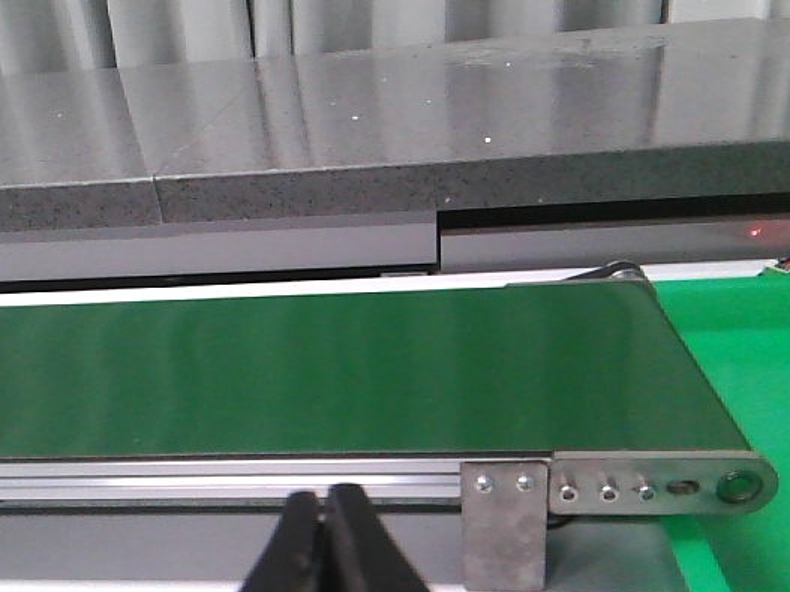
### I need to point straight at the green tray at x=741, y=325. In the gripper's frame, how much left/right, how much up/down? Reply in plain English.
Move the gripper 263 mm to the right and 81 mm down.

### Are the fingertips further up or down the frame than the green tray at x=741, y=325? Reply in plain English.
The fingertips are further down in the frame.

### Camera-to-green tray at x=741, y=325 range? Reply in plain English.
Depth: 464 mm.

